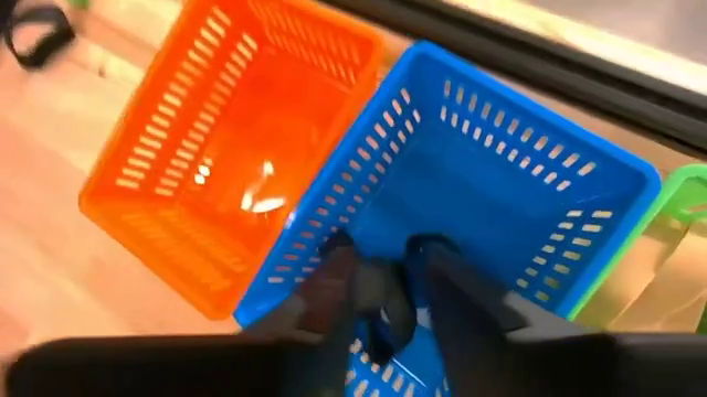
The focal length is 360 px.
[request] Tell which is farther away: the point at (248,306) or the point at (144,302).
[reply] point at (144,302)
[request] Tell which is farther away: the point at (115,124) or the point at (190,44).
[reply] point at (115,124)
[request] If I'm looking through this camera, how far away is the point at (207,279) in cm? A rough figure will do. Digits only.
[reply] 18
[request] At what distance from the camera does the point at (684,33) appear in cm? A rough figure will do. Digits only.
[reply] 18
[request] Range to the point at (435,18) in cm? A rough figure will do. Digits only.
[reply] 20
